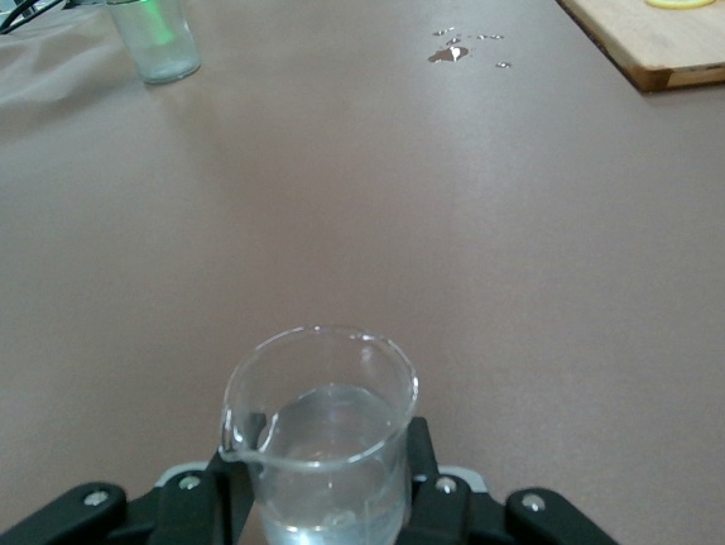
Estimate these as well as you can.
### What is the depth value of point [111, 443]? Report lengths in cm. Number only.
20.7

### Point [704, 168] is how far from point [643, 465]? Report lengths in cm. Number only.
20.0

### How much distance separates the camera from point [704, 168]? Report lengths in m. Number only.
0.282

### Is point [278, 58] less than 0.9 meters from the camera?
Yes

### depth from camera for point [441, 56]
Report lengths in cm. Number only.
46.8

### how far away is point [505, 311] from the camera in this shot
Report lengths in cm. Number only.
22.7

